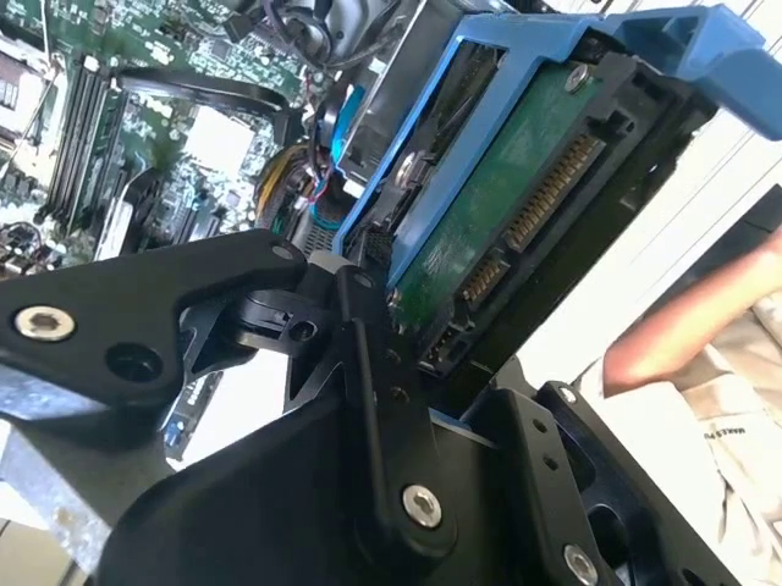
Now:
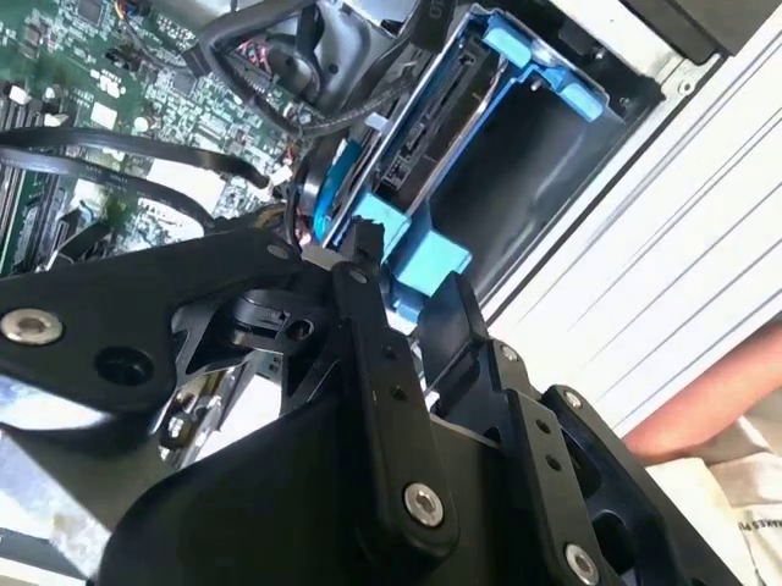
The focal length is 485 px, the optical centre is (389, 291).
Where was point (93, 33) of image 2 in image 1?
[148, 11]
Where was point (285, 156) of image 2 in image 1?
[305, 103]
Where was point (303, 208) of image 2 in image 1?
[323, 138]
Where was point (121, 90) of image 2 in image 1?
[170, 58]
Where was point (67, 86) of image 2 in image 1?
[127, 56]
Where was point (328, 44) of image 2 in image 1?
[335, 14]
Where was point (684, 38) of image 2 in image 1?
out of view
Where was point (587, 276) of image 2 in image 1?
hidden
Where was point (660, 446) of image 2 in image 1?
[636, 373]
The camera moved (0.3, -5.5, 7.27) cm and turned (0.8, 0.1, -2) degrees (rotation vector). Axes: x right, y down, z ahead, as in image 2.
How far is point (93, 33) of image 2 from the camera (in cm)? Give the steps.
Match in image 1: (148, 11)
Lens distortion: small
With the camera's turn undone = (148, 11) rotated by (-0.8, -0.1, 2) degrees = (159, 12)
Parallax in x = 159 - 93 = 66 px
Pixels from centre = 159 - 389 = -230 px
Depth = (focal length * move right - pixels from centre * move ahead) / parallax = (485 * 0.3 - (-230) * 7.27) / 66 = (145.5 - (-1672.1)) / 66 = 1817.6 / 66 = 27.5 cm
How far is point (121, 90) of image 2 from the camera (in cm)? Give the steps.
Match in image 1: (170, 58)
Lens distortion: small
With the camera's turn undone = (170, 58) rotated by (-0.8, -0.1, 2) degrees = (179, 59)
Parallax in x = 179 - 121 = 58 px
Pixels from centre = 179 - 389 = -210 px
Depth = (focal length * move right - pixels from centre * move ahead) / parallax = (485 * 0.3 - (-210) * 7.27) / 58 = (145.5 - (-1526.7)) / 58 = 1672.2 / 58 = 28.8 cm
